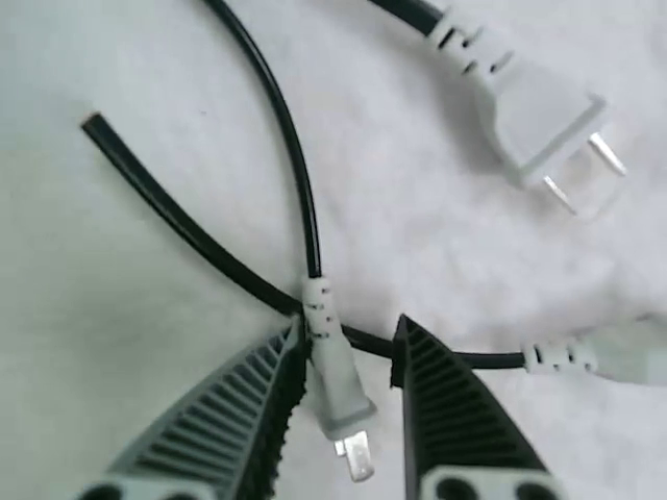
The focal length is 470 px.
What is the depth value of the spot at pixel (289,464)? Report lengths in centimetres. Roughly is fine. 15
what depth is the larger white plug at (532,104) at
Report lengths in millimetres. 103
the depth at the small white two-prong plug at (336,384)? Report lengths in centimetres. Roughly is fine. 13
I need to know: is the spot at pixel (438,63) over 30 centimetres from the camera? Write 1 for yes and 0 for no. 0
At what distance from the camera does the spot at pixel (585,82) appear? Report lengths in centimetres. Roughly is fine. 11
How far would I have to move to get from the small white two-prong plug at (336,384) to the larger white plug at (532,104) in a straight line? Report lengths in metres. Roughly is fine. 0.08
